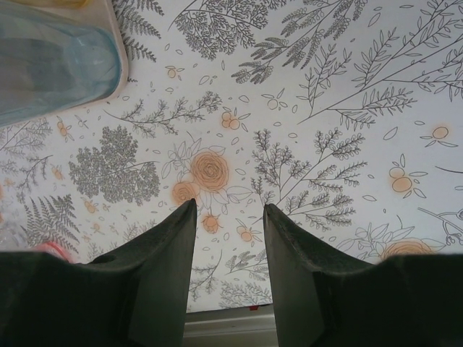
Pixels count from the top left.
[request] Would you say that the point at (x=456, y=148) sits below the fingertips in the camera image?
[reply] No.
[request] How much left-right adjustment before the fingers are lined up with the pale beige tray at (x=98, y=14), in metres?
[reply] My estimate is 0.117 metres to the left.
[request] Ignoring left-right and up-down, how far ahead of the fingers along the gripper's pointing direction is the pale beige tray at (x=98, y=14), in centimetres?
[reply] Estimated 18.4 centimetres.
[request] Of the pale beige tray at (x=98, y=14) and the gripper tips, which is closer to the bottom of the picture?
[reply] The gripper tips are nearer the bottom of the picture than the pale beige tray at (x=98, y=14).
